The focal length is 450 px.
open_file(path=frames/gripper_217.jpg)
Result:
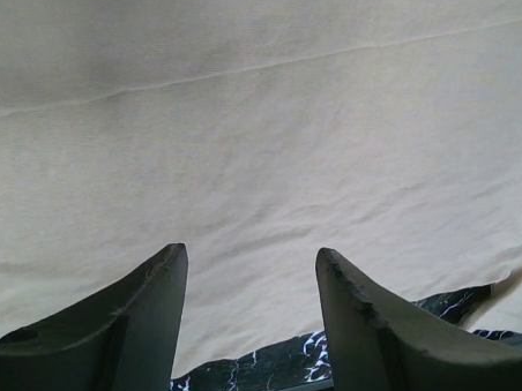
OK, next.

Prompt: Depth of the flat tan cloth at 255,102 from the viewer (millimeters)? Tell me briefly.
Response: Somewhere near 198 millimetres.

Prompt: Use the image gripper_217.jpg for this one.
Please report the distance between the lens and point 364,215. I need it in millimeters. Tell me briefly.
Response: Point 364,215 sits about 276 millimetres away.

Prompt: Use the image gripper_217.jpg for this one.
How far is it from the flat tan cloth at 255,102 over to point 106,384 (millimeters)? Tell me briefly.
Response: Roughly 146 millimetres in a straight line.

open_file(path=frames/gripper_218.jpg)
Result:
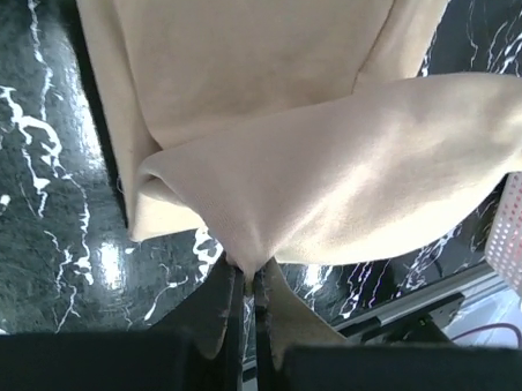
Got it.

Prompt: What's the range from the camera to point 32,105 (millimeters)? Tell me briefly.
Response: The camera is 228 millimetres from point 32,105.

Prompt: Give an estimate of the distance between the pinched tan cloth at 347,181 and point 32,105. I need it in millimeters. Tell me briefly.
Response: They're about 171 millimetres apart.

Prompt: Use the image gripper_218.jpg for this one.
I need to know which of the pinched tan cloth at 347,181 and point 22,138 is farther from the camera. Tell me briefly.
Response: I think point 22,138.

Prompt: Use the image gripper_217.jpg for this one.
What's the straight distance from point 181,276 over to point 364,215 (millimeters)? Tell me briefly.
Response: roughly 165 millimetres

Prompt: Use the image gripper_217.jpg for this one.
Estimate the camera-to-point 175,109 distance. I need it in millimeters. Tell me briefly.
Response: Close to 186 millimetres.

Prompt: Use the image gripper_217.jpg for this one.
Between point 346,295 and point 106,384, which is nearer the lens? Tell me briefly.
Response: I'd say point 106,384.

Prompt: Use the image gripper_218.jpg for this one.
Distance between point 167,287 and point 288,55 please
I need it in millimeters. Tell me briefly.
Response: About 199 millimetres.

